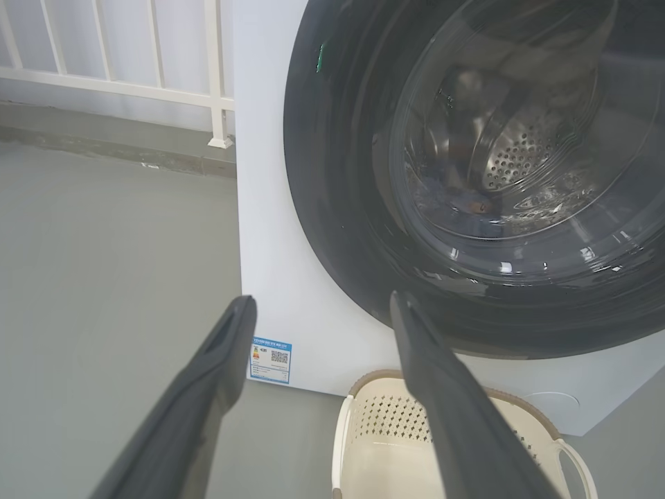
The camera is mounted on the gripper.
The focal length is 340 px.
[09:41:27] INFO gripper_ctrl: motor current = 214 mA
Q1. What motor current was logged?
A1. 214 mA

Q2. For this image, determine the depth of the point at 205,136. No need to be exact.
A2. 42 inches

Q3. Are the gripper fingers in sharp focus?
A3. No, they're blurry.

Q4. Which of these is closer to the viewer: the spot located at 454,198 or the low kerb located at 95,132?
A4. the spot located at 454,198

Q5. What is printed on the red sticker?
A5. The sticker is blue and white, with a QR code.

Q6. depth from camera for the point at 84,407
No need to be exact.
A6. 19 inches

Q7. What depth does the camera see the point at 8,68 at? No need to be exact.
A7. 37 inches

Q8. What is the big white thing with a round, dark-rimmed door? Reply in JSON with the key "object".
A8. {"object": "washing machine"}

